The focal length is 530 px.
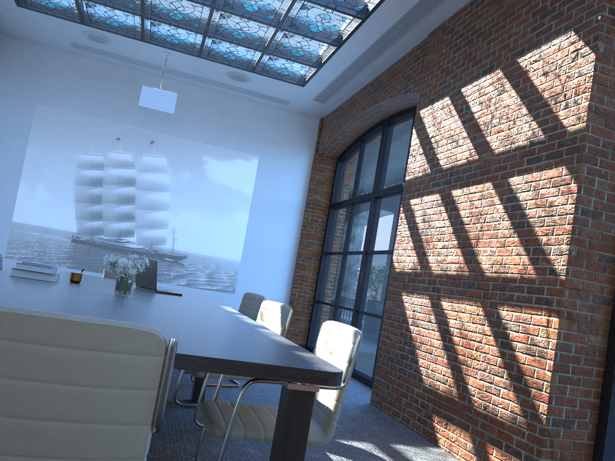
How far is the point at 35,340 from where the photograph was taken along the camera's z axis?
130 cm

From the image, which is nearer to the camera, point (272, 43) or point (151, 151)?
point (272, 43)

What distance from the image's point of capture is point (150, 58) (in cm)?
783

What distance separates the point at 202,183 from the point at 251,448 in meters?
5.93

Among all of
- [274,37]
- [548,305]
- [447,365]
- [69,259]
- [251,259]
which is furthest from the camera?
[251,259]

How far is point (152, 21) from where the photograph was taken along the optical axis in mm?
6628

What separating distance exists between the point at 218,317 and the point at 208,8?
4252 millimetres

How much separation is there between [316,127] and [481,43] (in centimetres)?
481

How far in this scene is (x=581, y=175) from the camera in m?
3.34

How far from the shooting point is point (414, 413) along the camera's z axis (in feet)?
15.3

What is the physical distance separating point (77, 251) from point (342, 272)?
4071mm

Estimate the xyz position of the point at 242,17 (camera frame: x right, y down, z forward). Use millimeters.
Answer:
(-743, -2694, 6122)

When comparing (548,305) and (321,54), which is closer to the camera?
(548,305)

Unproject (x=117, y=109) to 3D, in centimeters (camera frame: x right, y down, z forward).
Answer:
(-297, -223, 833)

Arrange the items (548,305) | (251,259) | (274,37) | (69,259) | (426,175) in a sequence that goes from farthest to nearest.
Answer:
(251,259) > (69,259) > (274,37) > (426,175) > (548,305)

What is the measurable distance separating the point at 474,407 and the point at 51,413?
10.7 ft

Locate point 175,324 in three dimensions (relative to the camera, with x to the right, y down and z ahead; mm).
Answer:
(-626, 344, 2514)

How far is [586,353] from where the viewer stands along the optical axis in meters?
3.34

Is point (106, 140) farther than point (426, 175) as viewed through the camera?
Yes

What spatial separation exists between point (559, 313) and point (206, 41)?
5614mm

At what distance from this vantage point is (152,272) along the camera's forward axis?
4.71m

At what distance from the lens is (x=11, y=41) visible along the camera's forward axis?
7.90 meters

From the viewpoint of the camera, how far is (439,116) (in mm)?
5194
